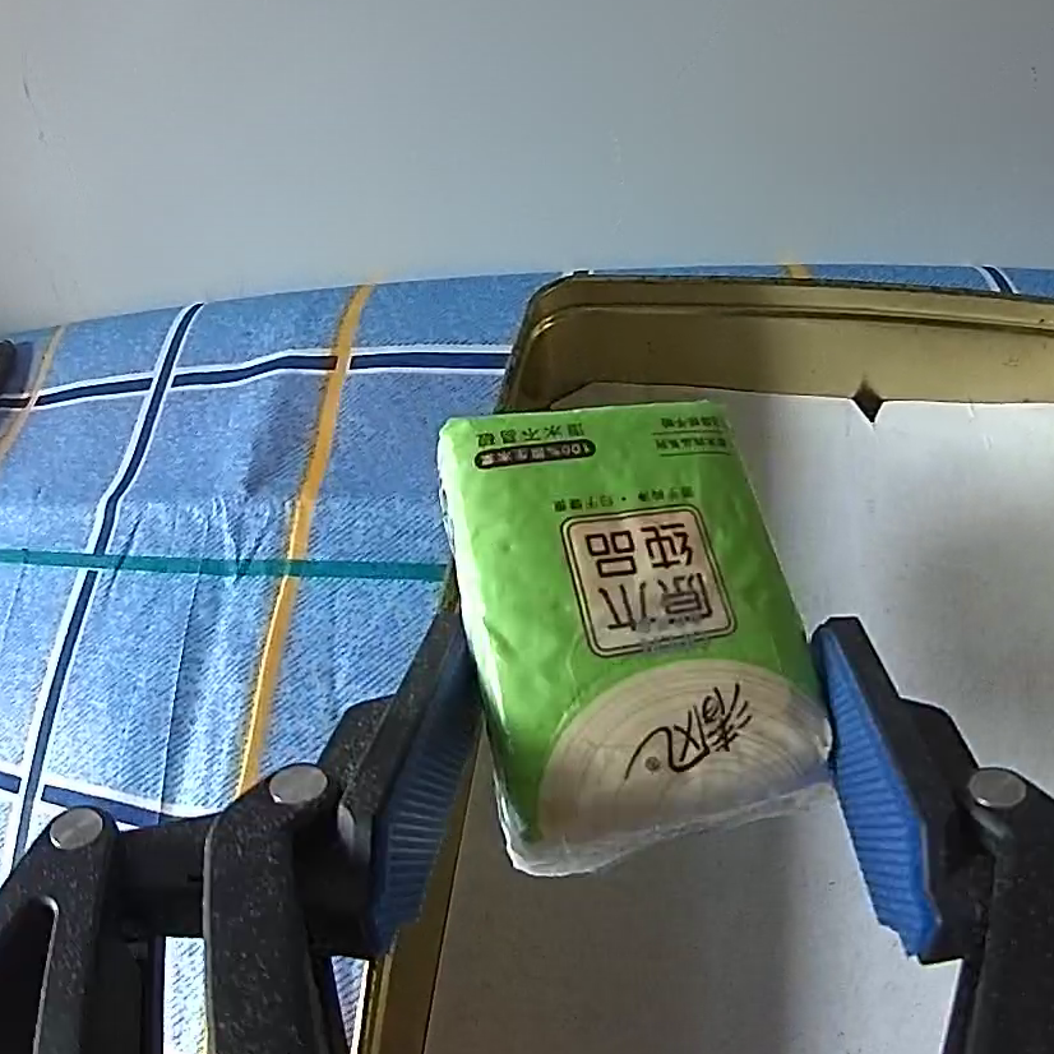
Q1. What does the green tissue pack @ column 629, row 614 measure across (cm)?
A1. 4.1 cm

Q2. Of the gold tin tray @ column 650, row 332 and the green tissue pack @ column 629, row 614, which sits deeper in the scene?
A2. the gold tin tray

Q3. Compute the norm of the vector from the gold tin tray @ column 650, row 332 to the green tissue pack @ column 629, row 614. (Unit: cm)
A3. 13.3 cm

